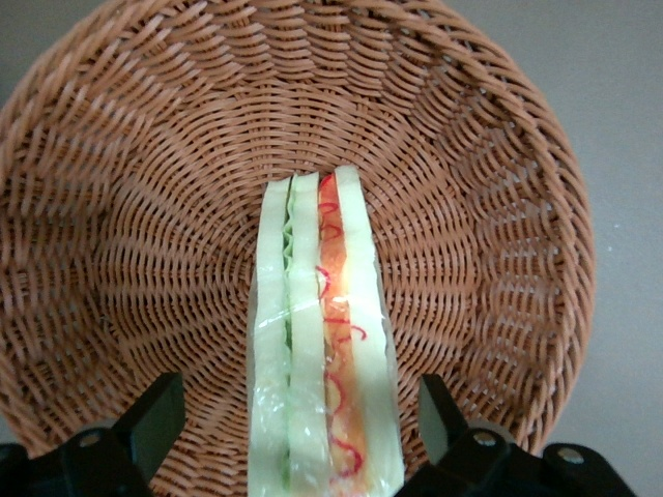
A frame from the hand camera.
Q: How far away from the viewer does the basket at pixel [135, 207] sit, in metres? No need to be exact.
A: 0.22 m
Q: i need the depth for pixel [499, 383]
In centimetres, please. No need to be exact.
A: 21 cm
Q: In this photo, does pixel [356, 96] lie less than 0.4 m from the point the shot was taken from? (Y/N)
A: Y
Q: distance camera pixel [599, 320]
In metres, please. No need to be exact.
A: 0.25 m
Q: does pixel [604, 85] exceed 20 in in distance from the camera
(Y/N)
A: N
